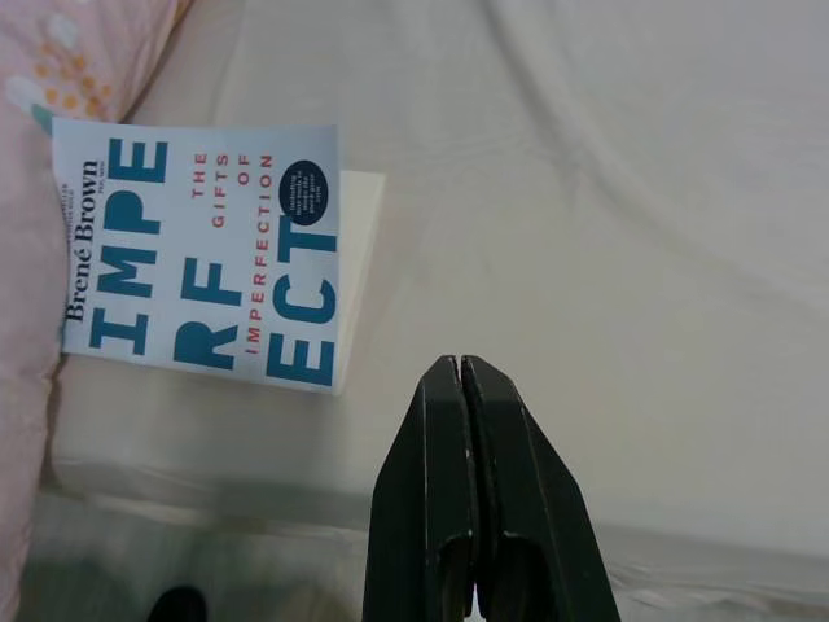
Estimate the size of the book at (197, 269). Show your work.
True span ≈ 14.8 cm
Edges: (195, 371), (201, 129)
Span in the image = √((201 - 195)² + (371 - 129)²) = 242 px
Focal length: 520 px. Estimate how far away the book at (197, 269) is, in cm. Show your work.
Depth = focal length · true span / span in the image = 520 · 14.8 / 242 = 31.8 cm
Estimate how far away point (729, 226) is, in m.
0.338
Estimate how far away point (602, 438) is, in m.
0.294
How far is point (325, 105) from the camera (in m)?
0.392
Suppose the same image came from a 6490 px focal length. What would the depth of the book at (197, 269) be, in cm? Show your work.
Depth = focal length · true span / span in the image = 6490 · 14.8 / 242 = 396.9 cm
